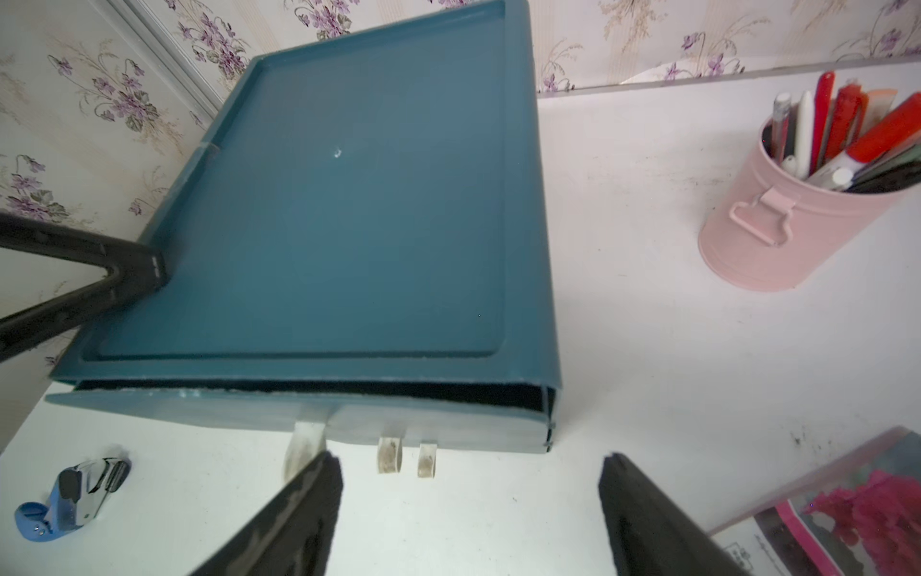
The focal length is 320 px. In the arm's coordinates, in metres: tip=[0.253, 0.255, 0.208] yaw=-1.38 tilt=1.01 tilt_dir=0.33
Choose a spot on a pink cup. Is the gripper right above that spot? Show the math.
Pink cup: at (777, 220)
Spot straight below the gripper: (515, 486)
Offset right in the picture ≈ 0.207 m
Offset up in the picture ≈ 0.156 m
Picture right, in the arm's axes = (cos(yaw), sin(yaw)) = (cos(-1.38), sin(-1.38)) = (0.190, -0.982)
Picture up, in the arm's axes = (-sin(yaw), cos(yaw)) = (0.982, 0.190)
Move = offset right · picture right + offset up · picture up = 0.207 · (0.190, -0.982) + 0.156 · (0.982, 0.190) = (0.193, -0.174) m
Target = tip + move = (0.253, 0.255) + (0.193, -0.174) = (0.446, 0.081) m
Distance to move = √(0.193² + (-0.174)²) = 0.260 m
Lined up (within 0.02 m)? 0.260 ≥ 0.02, so no
